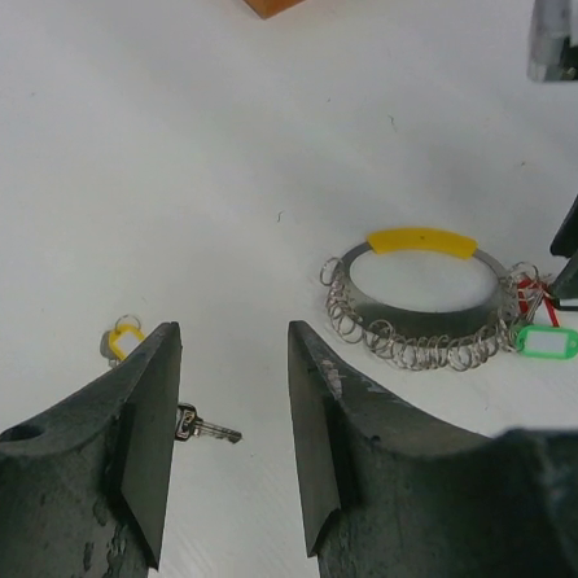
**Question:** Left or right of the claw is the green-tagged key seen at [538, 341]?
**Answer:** right

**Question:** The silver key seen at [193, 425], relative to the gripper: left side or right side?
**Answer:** left

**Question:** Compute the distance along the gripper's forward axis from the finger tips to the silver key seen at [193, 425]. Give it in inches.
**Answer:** roughly 2.0 in

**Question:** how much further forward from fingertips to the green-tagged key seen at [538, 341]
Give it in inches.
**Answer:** roughly 4.0 in

